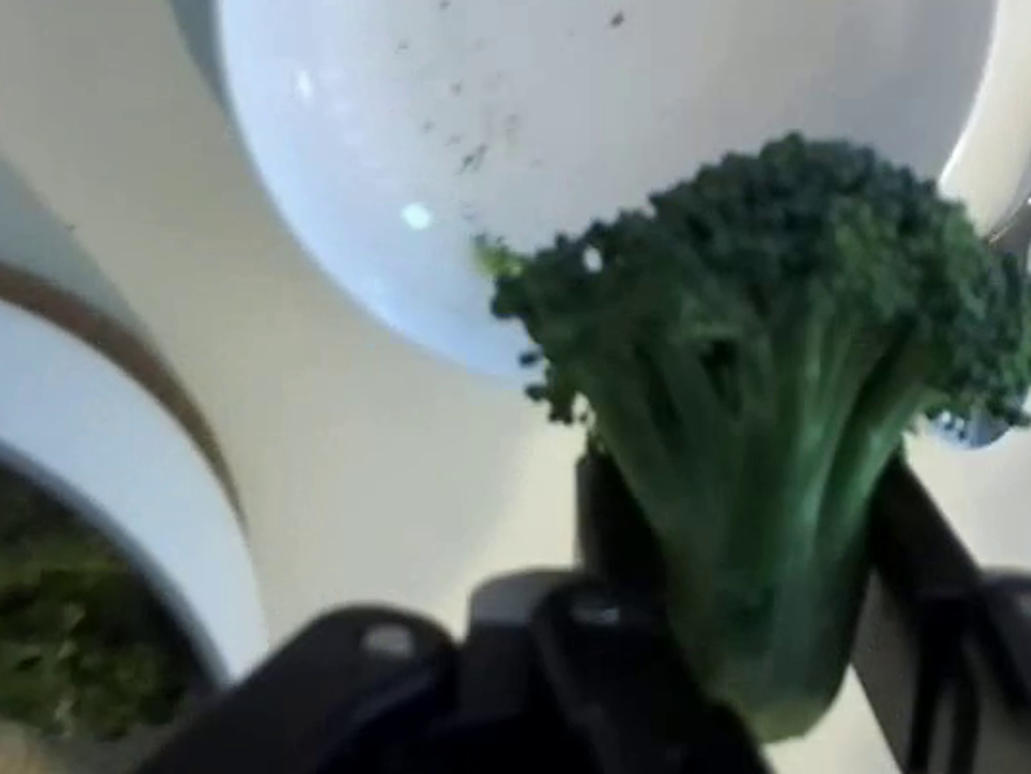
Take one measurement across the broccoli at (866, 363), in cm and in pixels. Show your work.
True size ≈ 4.9 cm
Edges: (634, 500), (1025, 270)
Size in the image = √((1025 − 634)² + (500 − 270)²) = 454 px
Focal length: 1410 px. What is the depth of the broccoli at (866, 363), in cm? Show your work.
Distance = focal length × true size / size in the image = 1410 × 4.9 / 454 = 15.2 cm
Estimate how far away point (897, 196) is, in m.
0.147
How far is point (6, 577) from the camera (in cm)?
35.0
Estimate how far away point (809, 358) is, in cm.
14.0
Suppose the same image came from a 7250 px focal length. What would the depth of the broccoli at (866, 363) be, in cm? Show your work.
Distance = focal length × true size / size in the image = 7250 × 4.9 / 454 = 78.2 cm
